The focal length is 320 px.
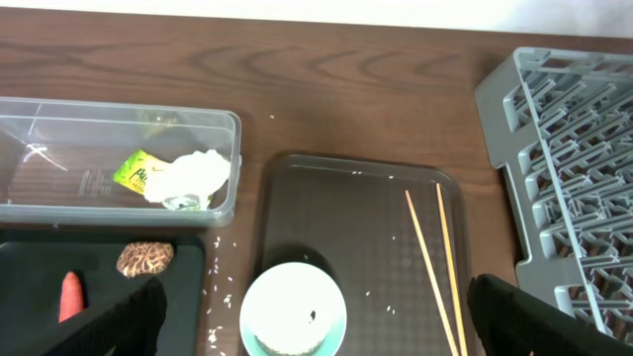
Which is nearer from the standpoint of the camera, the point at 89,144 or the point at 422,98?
the point at 89,144

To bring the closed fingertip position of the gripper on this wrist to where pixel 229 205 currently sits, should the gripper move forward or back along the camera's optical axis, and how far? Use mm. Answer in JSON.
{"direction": "forward", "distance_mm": 263}

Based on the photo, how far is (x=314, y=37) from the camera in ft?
1.901

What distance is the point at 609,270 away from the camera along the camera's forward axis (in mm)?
471

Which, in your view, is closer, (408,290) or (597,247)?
(408,290)

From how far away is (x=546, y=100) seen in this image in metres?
0.567

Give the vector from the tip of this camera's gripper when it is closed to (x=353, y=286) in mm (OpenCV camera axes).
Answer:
(47, 109, 330)

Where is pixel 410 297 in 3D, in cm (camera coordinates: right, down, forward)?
(12.4, 15.9, 43.0)

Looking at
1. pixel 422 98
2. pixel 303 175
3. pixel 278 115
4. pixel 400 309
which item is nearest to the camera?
pixel 400 309

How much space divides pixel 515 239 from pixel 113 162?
0.598 metres

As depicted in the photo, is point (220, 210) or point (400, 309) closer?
point (220, 210)

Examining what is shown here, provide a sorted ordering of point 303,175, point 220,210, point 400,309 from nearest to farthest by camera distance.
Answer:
point 220,210 → point 400,309 → point 303,175

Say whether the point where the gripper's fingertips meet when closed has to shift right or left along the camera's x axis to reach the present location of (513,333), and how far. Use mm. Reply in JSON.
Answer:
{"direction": "right", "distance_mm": 48}

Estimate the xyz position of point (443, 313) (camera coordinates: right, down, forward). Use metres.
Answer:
(0.167, 0.181, 0.427)

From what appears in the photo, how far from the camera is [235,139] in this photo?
382 mm

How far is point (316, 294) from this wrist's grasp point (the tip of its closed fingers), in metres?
0.316

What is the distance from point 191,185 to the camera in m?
0.421

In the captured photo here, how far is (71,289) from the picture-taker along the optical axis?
1.207 ft

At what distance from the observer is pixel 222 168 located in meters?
0.444

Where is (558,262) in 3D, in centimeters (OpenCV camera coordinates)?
(30.0, 10.6, 39.9)

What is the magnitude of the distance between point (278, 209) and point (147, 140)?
0.204 metres

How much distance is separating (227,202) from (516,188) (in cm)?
41.0

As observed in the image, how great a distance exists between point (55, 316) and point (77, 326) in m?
0.422

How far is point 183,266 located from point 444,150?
42.7 centimetres

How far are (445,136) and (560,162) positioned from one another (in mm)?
192

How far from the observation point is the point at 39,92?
475 millimetres

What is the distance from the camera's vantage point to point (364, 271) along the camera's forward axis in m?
0.434
